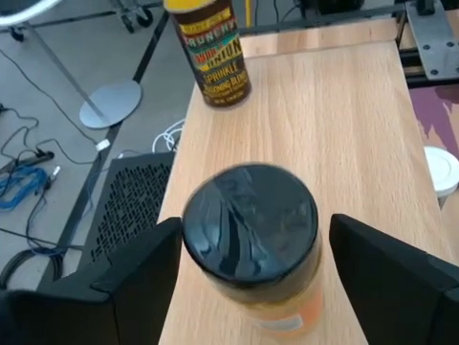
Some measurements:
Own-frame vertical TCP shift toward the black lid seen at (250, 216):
up
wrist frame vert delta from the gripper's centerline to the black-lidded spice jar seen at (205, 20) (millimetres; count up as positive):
85
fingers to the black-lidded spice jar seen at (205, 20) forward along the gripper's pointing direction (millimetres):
154
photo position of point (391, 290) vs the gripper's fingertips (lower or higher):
lower
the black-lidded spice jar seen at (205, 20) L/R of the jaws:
left
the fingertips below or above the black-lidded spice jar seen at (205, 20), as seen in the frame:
below
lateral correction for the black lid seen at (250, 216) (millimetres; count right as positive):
-4
